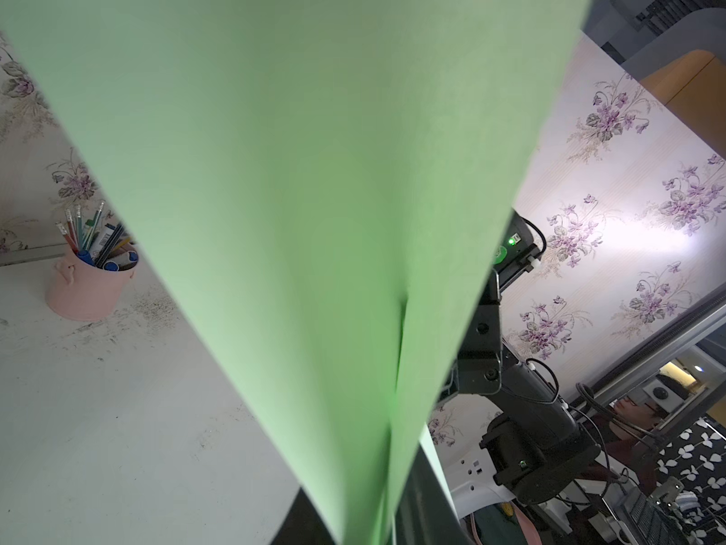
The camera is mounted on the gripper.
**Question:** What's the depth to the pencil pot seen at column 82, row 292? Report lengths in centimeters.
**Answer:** 50.7 centimetres

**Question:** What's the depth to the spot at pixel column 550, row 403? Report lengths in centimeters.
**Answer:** 34.1 centimetres

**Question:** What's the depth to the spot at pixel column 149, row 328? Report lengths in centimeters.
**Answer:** 61.2 centimetres

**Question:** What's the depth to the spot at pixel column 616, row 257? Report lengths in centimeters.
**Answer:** 62.4 centimetres

